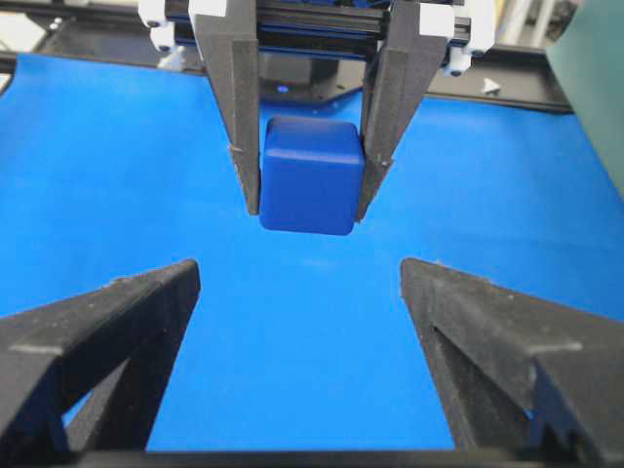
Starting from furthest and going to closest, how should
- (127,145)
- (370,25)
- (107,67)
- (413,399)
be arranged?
1. (107,67)
2. (127,145)
3. (413,399)
4. (370,25)

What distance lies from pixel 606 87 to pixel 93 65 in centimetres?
59.4

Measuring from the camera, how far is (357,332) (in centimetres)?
49.9

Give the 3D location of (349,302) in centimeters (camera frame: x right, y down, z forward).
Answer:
(3.4, 5.1, 52.2)

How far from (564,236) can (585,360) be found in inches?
22.35

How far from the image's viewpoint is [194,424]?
1.379 feet

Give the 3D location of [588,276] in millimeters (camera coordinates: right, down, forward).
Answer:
(254, 32, 572)

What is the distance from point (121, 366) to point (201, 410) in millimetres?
318

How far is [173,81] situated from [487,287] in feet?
2.19

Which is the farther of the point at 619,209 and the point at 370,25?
the point at 619,209

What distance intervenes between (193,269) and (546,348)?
9.0 centimetres

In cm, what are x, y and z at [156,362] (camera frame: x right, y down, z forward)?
(-3.1, 2.5, 13.0)

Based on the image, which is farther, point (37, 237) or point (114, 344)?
point (37, 237)

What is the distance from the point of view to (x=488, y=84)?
2.614 feet

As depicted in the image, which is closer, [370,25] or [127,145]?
[370,25]

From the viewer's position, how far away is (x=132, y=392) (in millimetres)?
124

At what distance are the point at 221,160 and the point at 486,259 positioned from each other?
275mm

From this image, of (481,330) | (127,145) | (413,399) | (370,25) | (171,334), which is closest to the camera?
(481,330)

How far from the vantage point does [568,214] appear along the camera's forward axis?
2.076ft

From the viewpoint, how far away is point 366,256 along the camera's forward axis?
0.56 metres

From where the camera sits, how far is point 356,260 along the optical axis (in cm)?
55.9

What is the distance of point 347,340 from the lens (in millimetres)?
492

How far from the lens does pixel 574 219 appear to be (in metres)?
0.63
